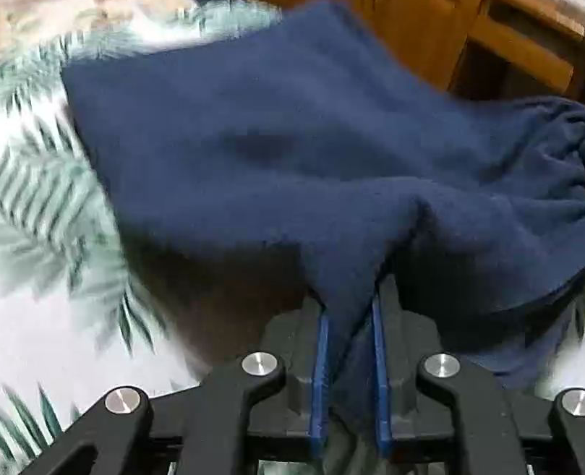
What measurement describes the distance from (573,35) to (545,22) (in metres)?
0.111

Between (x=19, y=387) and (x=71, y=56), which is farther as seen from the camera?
(x=71, y=56)

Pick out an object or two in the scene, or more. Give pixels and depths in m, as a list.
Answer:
- navy blue garment [306,133]: 0.234 m

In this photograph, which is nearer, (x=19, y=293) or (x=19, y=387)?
(x=19, y=387)

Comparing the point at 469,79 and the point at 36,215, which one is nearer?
the point at 36,215

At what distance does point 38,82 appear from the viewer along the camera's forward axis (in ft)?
0.961

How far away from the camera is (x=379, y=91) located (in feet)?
0.926

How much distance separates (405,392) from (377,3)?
1.460 metres

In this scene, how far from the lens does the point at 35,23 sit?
0.901 meters

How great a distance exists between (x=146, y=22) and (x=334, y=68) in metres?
0.209

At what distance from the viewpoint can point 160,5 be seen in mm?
1055

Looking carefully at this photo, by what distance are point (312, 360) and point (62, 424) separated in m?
0.132

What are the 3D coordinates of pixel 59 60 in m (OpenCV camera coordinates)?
(-0.199, -0.137, 0.316)

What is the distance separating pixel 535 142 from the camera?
0.235 metres

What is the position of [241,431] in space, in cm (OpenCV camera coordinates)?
(-0.9, 3.2, 6.9)

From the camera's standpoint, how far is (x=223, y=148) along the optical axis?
8.72 inches

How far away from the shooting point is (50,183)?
0.770ft

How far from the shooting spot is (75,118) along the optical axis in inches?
10.52
